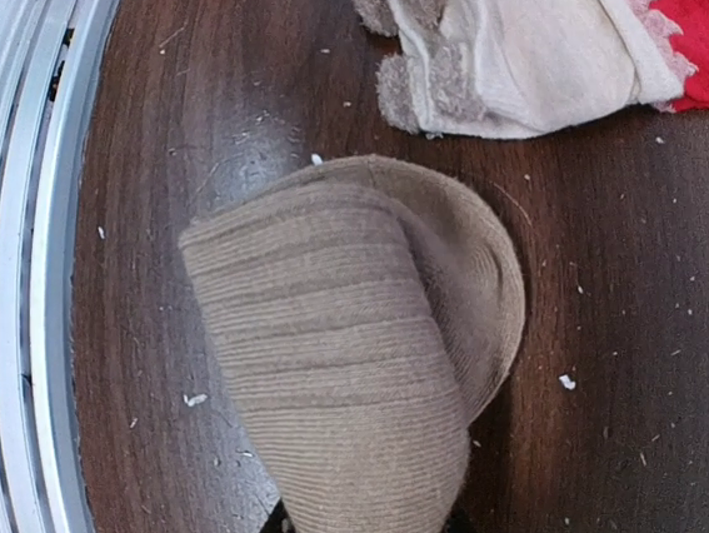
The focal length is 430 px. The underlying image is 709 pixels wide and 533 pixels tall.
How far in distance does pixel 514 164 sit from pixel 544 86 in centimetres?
2.1

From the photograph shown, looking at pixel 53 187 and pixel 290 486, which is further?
pixel 53 187

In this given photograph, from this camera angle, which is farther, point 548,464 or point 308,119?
point 308,119

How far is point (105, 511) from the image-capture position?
112mm

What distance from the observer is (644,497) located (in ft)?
0.273

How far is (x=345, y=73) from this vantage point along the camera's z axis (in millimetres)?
110

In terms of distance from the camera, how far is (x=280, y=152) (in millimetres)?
111

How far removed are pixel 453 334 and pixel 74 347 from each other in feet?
0.392

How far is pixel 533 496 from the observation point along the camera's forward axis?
0.090 metres

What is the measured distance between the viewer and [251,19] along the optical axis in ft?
0.388

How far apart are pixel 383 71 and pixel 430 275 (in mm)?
54

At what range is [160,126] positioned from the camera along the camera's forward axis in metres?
0.120

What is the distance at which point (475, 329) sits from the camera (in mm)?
88

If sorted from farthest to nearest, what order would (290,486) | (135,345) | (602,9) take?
1. (135,345)
2. (602,9)
3. (290,486)

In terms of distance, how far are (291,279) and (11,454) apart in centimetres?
15.9

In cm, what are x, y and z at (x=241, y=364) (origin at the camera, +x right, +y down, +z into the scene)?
(-2.0, 1.7, 7.1)

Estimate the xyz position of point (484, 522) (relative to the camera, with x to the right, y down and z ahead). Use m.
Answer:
(0.033, 0.065, 0.091)

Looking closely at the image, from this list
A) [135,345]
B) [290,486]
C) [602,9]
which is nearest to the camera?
[290,486]

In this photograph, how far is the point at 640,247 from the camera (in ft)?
0.299

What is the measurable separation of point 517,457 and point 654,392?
40 millimetres

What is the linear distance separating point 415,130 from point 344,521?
8.6 centimetres

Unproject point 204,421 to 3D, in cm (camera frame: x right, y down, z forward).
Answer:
(-4.2, 4.2, 10.7)
